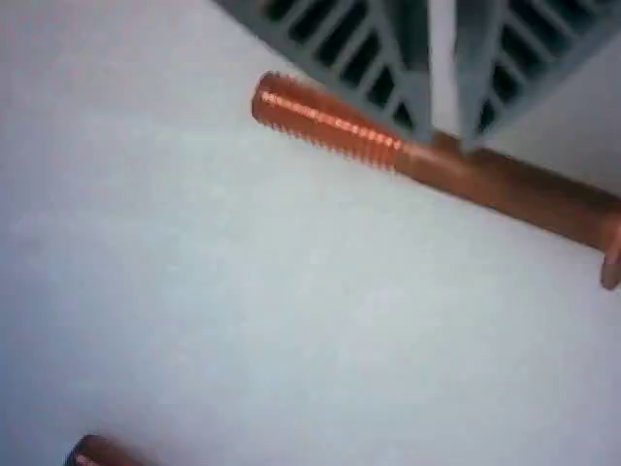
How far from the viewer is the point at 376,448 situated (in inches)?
6.31

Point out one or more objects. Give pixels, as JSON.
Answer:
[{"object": "copper bolt", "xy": [506, 183]}]

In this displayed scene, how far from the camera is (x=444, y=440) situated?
16.5 cm
